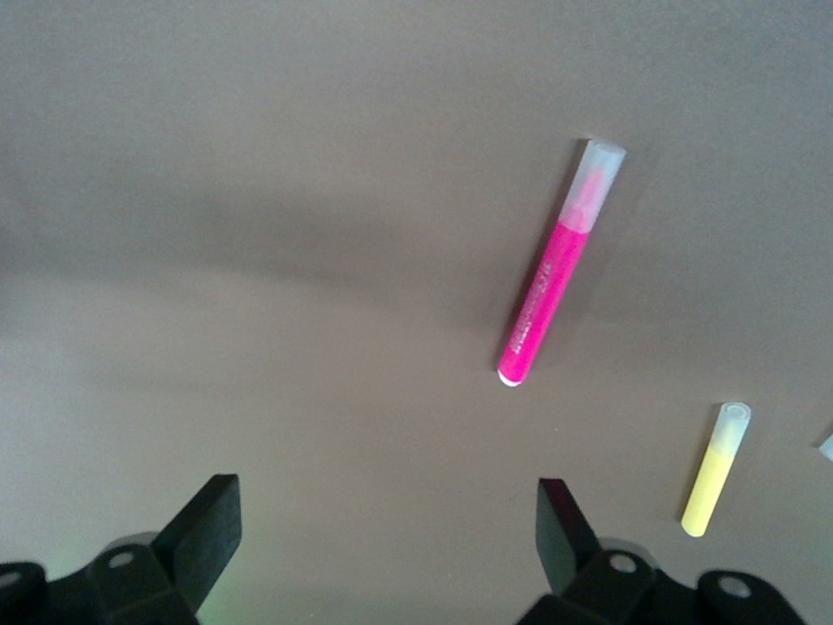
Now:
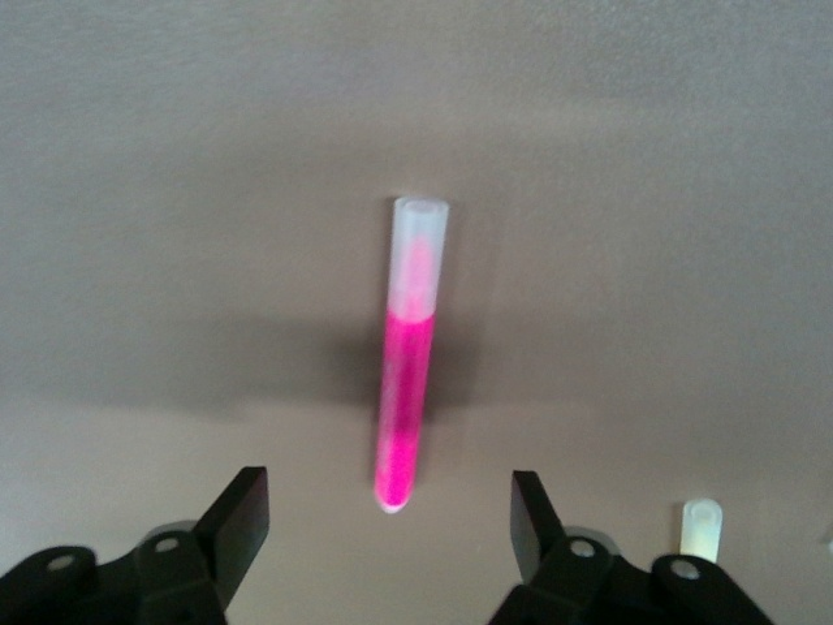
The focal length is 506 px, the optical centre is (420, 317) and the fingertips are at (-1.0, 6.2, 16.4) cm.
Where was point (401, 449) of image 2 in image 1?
[532, 337]
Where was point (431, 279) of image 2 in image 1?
[598, 202]
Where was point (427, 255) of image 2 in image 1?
[601, 184]
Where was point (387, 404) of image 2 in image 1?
[537, 297]
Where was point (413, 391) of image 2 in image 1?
[557, 289]
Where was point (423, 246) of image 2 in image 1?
[601, 177]
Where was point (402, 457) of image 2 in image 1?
[530, 344]
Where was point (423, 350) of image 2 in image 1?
[575, 257]
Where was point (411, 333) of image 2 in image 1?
[574, 242]
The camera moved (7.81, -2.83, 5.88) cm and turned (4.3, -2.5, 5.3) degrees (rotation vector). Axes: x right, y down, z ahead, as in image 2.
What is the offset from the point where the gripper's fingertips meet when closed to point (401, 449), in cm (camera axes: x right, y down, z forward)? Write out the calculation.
Same point in image 1: (532, 337)
Lens distortion: small
Without the rotation = (532, 337) rotated by (-4.3, 2.5, -5.3) degrees = (559, 364)
Shift in x = 559 - 401 = 158 px
Pixels from centre = 559 - 420 = 139 px
Depth = (focal length × move right - pixels from centre × move ahead) / shift = (506 × 7.81 - 139 × 5.88) / 158 = (3951.86 - 817.32) / 158 = 3134.54 / 158 = 19.8 cm
Right of the camera = (x - centre x) × depth / focal length = (401 - 420) × 19.8 / 506 = -0.7 cm
Down from the camera = (y - centre y) × depth / focal length = (449 - 317) × 19.8 / 506 = 5.2 cm
From the fingertips = (right, down, depth) - fingertips = (-0.7, 5.2, 19.8) - (-1.0, 6.2, 16.4) = (0.3, -1.0, 3.4) cm
Between the fingers? no
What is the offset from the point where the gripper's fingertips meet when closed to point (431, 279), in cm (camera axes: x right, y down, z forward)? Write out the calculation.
Same point in image 1: (598, 202)
Lens distortion: small
Without the rotation = (598, 202) rotated by (-4.3, 2.5, -5.3) degrees = (610, 223)
Shift in x = 610 - 431 = 179 px
Pixels from centre = 610 - 420 = 190 px
Depth = (focal length × move right - pixels from centre × move ahead) / shift = (506 × 7.81 - 190 × 5.88) / 179 = (3951.86 - 1117.2) / 179 = 2834.66 / 179 = 15.8 cm
Right of the camera = (x - centre x) × depth / focal length = (431 - 420) × 15.8 / 506 = 0.3 cm
Down from the camera = (y - centre y) × depth / focal length = (279 - 317) × 15.8 / 506 = -1.2 cm
From the fingertips = (right, down, depth) - fingertips = (0.3, -1.2, 15.8) - (-1.0, 6.2, 16.4) = (1.3, -7.4, -0.6) cm
Between the fingers? no
